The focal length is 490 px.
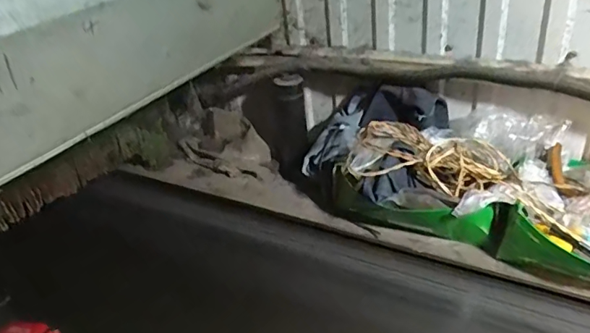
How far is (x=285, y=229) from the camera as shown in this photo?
1.21m

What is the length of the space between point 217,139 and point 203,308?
534mm

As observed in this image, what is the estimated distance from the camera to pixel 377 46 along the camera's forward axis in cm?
98.3

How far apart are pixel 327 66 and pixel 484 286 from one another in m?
0.53

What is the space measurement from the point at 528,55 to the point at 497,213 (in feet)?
0.91

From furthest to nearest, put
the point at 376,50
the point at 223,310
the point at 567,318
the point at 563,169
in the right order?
the point at 223,310, the point at 376,50, the point at 563,169, the point at 567,318

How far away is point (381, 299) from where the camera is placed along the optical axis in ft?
3.19

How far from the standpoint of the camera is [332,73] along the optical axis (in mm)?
1070

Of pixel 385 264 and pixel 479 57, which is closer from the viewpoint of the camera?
pixel 479 57

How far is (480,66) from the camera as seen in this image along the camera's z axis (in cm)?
84.7

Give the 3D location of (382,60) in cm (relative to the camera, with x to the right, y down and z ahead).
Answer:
(17.8, -21.4, 98.7)

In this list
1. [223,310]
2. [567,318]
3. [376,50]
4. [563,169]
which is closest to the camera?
[567,318]

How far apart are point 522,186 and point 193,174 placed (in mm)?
1085

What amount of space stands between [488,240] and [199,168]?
1004mm

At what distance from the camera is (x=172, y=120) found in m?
1.87

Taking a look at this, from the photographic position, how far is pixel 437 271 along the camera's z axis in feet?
3.03

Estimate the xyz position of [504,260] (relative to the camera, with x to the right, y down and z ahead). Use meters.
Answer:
(0.359, 0.161, 0.836)

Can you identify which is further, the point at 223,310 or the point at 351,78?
the point at 223,310

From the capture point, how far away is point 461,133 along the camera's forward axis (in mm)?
953

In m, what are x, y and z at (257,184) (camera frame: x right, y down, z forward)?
(-0.110, 0.055, 1.445)

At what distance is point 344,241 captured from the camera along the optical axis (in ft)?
3.53

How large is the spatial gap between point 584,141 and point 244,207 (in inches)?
28.92

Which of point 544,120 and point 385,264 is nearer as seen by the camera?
point 544,120
